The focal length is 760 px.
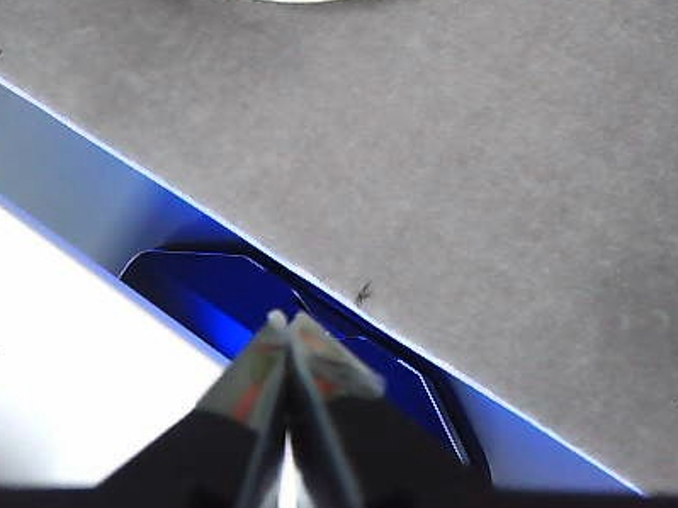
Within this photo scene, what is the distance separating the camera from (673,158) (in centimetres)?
31.1

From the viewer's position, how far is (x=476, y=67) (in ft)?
1.077

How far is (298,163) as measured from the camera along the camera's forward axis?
33.9cm

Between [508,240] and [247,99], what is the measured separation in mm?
132

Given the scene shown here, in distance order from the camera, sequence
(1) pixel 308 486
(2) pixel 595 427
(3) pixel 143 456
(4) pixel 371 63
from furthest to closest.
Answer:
1. (4) pixel 371 63
2. (2) pixel 595 427
3. (1) pixel 308 486
4. (3) pixel 143 456

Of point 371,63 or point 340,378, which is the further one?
point 371,63

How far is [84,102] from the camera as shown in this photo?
0.359 metres

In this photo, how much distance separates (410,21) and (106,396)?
0.216 meters

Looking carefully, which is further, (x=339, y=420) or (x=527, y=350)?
(x=527, y=350)

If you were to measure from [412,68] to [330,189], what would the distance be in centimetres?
6.4

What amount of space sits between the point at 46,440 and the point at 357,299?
0.155m

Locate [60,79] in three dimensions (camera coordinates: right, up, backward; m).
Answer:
(-0.136, 0.085, -0.362)

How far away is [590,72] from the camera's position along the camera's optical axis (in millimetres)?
319

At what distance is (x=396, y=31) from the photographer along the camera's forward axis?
0.336 m

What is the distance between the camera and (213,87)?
34.9cm

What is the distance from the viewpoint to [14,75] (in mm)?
366

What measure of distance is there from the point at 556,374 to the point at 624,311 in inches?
1.42

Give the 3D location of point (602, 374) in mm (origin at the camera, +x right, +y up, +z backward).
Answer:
(102, -46, -310)

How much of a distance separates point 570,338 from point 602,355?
0.013 m

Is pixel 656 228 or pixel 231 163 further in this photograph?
pixel 231 163

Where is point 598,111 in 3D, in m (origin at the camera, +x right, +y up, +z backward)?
(0.106, 0.059, -0.317)

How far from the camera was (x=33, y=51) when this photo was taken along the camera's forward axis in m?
0.366

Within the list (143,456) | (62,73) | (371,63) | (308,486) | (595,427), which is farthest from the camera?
(62,73)
